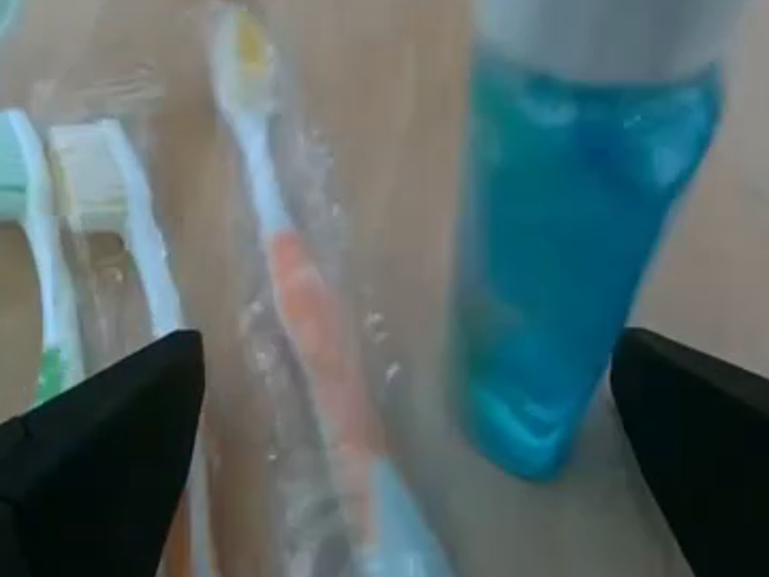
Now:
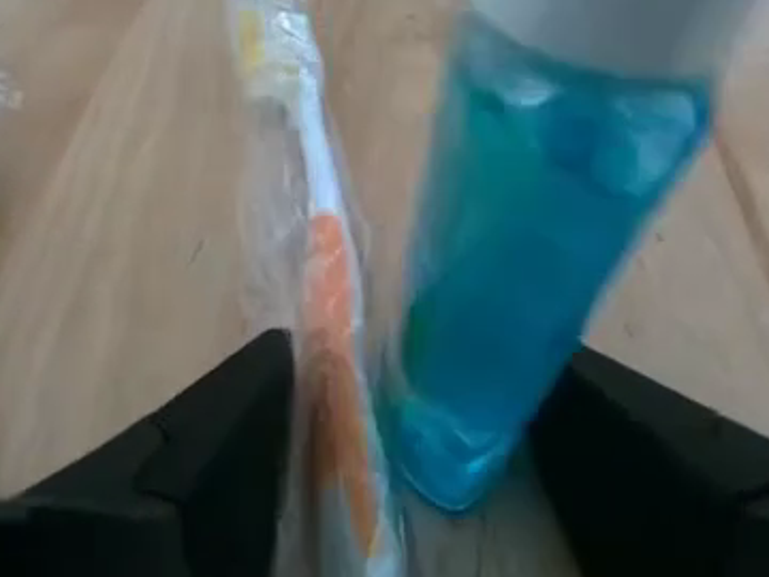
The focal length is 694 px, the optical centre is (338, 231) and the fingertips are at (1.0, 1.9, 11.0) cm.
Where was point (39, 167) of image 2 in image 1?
[193, 156]
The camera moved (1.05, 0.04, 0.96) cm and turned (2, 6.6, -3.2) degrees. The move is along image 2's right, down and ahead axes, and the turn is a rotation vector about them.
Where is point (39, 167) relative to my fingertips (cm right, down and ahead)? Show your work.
Match in image 1: (193, 156)
Lens distortion: small
With the camera's turn undone = (193, 156) rotated by (-2, -6.6, 3.2) degrees = (112, 168)
Parallax in x = 112 - 39 = 73 px
Pixels from centre = 112 - 338 = -226 px
Depth = (focal length × move right - pixels from centre × move ahead) / parallax = (694 × 1.05 - (-226) × 0.96) / 73 = (728.7 - (-216.96)) / 73 = 945.66 / 73 = 13.0 cm
Right of the camera = (x - centre x) × depth / focal length = (39 - 338) × 13.0 / 694 = -5.6 cm
Down from the camera = (y - centre y) × depth / focal length = (167 - 231) × 13.0 / 694 = -1.2 cm
Offset = (right, down, depth) - fingertips = (-5.6, -1.2, 13.0) - (1.0, 1.9, 11.0) = (-6.6, -3.1, 2.0) cm
Between the fingers? no
